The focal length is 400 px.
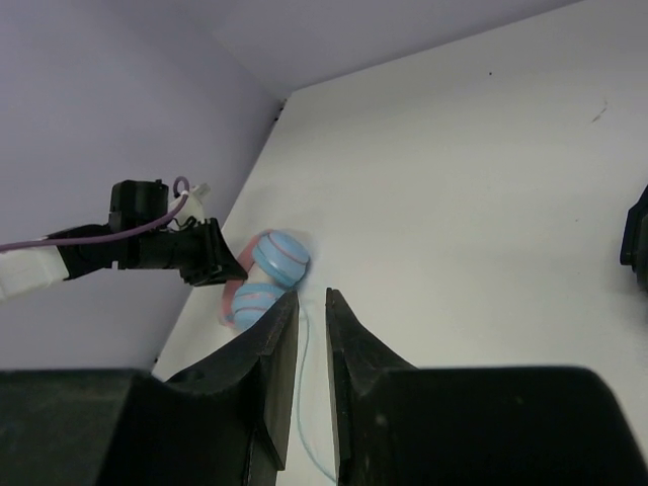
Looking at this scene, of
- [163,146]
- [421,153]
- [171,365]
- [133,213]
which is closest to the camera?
[133,213]

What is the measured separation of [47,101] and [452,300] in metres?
0.730

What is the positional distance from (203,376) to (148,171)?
32.08 inches

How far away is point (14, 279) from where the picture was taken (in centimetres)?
43.1

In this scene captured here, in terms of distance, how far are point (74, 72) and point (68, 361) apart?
526 millimetres

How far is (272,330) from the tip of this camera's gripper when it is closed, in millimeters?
48

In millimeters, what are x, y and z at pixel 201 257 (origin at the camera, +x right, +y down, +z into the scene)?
(-175, 17, 566)

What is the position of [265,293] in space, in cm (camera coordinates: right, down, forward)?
(-8.3, 6.5, 55.2)

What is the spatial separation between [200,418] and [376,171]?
578 millimetres

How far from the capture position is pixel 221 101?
2.894 ft

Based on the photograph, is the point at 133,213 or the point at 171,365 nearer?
the point at 133,213

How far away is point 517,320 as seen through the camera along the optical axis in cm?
37.0

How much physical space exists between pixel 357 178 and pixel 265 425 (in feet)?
1.868

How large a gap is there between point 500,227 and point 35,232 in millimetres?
734

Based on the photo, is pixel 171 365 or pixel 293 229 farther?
pixel 171 365

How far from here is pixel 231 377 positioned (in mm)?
71

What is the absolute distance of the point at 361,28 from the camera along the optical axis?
698 millimetres

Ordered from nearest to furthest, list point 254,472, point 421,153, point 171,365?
point 254,472
point 421,153
point 171,365

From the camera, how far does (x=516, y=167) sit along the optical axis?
1.457ft

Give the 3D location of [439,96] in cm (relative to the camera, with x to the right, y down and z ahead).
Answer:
(16.7, -21.9, 58.4)

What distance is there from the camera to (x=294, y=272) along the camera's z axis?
56.5 cm

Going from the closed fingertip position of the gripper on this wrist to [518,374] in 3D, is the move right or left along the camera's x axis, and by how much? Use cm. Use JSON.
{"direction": "right", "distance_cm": 2.1}

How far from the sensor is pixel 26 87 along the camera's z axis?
66.0cm

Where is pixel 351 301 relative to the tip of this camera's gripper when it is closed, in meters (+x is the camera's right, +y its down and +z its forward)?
(0.038, 0.052, 0.367)

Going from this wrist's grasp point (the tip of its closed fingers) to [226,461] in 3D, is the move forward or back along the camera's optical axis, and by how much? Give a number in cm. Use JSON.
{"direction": "back", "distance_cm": 9.2}

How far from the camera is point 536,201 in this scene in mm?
411
